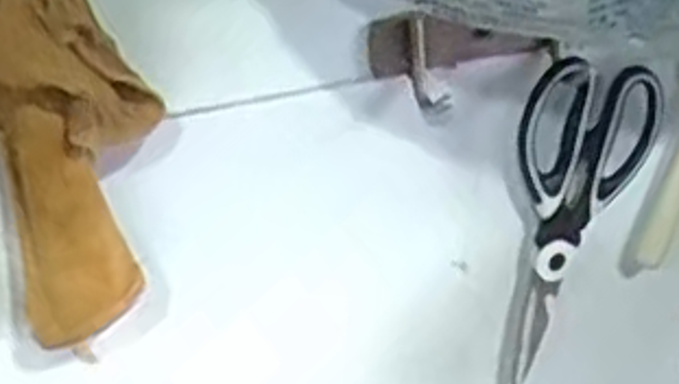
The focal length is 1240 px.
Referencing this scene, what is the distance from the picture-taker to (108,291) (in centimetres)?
52.4

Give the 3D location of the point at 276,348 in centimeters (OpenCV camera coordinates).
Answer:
(-3.3, 8.3, 66.1)

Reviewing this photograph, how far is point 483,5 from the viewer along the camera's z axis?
46.7 cm

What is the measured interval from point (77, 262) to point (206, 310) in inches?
5.10

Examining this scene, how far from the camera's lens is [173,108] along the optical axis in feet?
1.915

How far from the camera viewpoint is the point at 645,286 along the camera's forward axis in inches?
29.65

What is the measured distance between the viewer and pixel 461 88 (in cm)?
62.9

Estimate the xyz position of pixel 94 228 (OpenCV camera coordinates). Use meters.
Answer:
(-0.099, 0.015, 0.515)

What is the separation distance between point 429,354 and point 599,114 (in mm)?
165

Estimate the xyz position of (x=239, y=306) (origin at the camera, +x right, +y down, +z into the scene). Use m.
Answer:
(-0.051, 0.059, 0.643)

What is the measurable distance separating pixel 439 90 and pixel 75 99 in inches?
7.55

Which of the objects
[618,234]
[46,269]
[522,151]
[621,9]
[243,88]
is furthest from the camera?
[618,234]

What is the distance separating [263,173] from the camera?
61.1cm

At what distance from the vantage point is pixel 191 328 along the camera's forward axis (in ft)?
2.092

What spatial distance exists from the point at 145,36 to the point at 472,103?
0.172 metres

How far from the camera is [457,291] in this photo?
0.679m

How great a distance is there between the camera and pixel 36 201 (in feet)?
1.683

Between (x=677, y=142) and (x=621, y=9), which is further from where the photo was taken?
(x=677, y=142)

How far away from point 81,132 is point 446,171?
0.700ft

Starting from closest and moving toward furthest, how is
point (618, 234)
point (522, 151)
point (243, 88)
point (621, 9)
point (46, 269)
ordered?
point (621, 9) → point (46, 269) → point (243, 88) → point (522, 151) → point (618, 234)

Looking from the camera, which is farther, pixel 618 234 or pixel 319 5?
pixel 618 234

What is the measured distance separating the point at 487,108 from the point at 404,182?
58mm

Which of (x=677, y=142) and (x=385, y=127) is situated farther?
(x=677, y=142)
